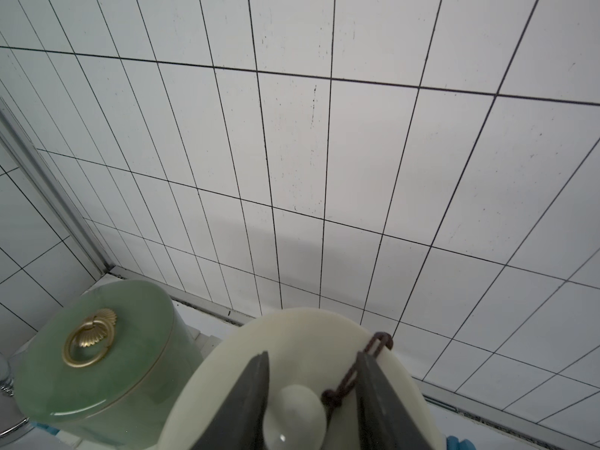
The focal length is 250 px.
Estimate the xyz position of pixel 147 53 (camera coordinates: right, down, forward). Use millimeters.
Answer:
(-174, -183, 298)

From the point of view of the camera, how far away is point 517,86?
185mm

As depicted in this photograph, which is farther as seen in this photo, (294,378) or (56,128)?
(56,128)

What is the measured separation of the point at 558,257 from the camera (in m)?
0.240

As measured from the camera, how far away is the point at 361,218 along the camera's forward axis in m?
0.313

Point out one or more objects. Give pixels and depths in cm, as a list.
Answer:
- lid knob (294, 408): 8.2 cm

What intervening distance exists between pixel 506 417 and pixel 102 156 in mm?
812

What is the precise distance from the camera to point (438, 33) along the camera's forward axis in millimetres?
187

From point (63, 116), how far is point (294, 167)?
0.404 meters

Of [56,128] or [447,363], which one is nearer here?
[447,363]

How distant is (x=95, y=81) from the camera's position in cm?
35.6

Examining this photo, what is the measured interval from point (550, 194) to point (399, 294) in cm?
20.7

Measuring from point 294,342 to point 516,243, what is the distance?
0.271 metres

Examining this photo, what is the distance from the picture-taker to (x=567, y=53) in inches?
6.49

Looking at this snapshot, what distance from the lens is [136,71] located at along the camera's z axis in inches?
12.54

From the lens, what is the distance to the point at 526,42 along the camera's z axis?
17.0cm

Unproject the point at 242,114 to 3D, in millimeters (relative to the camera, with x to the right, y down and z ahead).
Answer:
(-65, -119, 296)

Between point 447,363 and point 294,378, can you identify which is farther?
point 447,363
